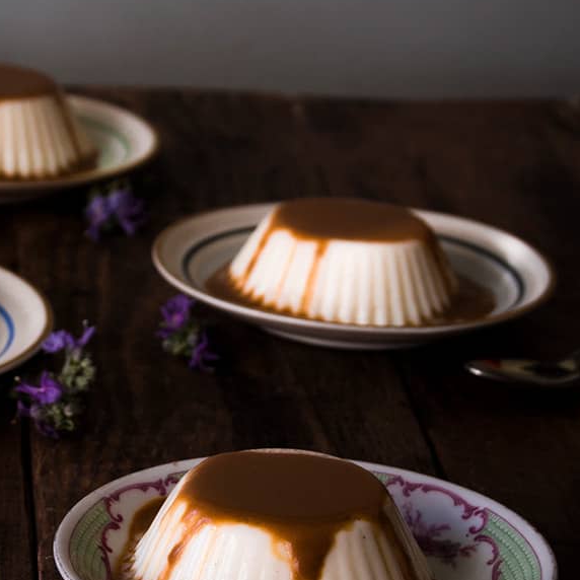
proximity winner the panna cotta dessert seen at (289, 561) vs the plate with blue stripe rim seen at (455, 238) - the panna cotta dessert
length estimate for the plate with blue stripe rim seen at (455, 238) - 6.6 inches
